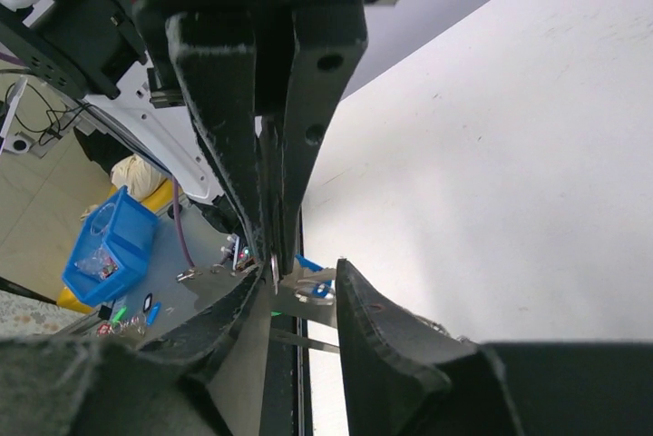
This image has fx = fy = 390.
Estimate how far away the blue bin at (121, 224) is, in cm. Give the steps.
Real span ≈ 24.2 cm
Edges: (72, 290), (150, 212)
Span in the image = √((150 − 72)² + (290 − 212)²) = 110 px
Distance = focal length × real span ÷ span in the image = 390 × 24.2 ÷ 110 = 85.8 cm
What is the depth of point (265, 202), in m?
0.159
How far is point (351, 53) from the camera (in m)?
0.110
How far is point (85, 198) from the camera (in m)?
2.805
